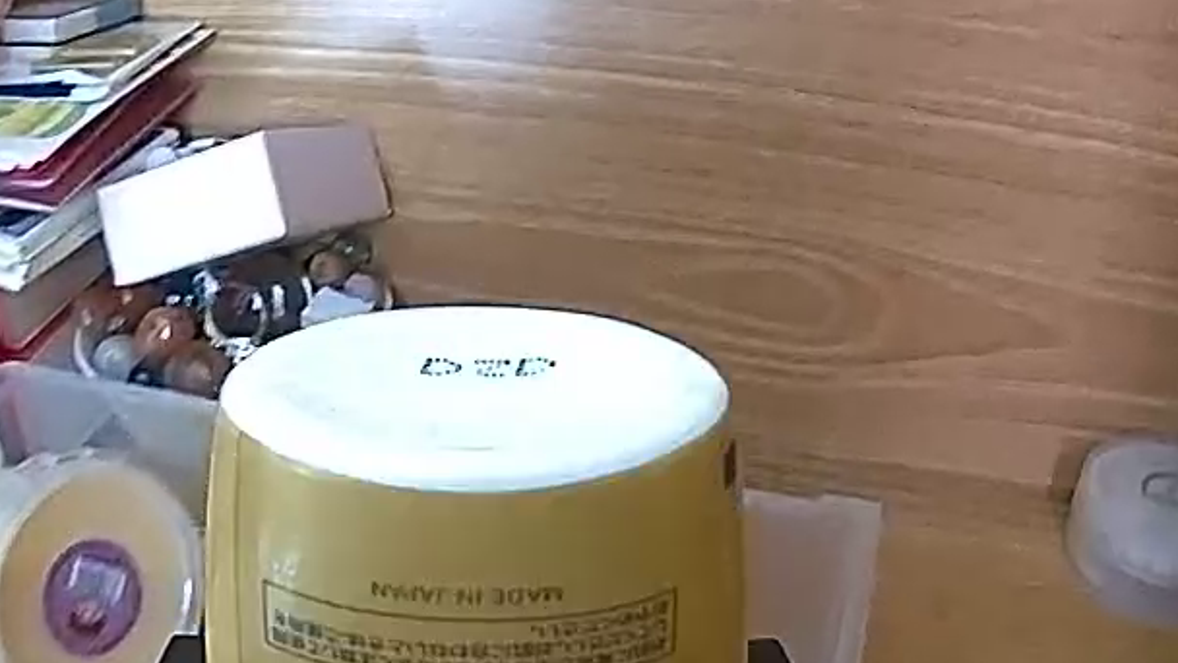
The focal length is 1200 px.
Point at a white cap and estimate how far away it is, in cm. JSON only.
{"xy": [413, 396], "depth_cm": 9.3}
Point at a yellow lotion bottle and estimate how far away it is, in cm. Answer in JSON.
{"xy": [467, 520], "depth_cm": 8.1}
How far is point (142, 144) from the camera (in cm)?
41.3
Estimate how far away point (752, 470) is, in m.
0.427
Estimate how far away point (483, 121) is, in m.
0.402
